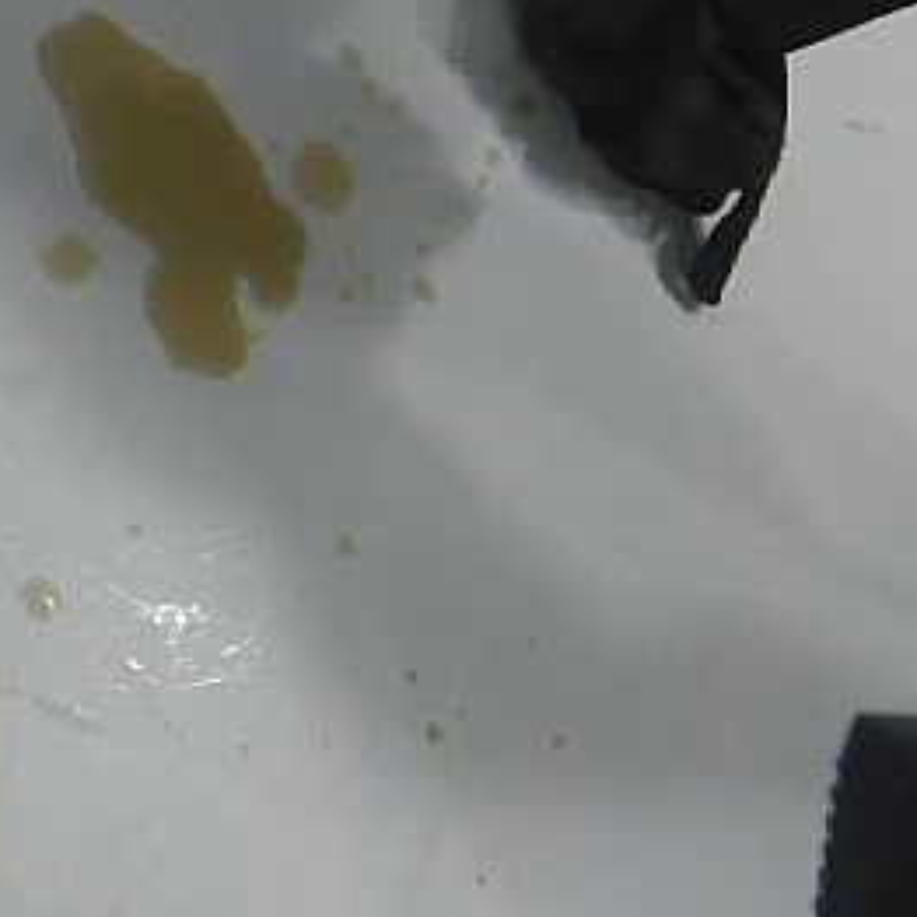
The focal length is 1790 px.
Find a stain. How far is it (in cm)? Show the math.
Pixel: (166, 155)
Edges: (101, 14), (240, 301)
Size in the image = √((240 - 101)² + (301 - 14)²) = 319 px
Real size ≈ 7.1 cm
Depth = focal length · real size / size in the image = 1790 · 7.1 / 319 = 39.8 cm
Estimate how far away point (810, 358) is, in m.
0.479
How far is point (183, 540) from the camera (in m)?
0.361
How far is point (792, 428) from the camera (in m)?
0.467
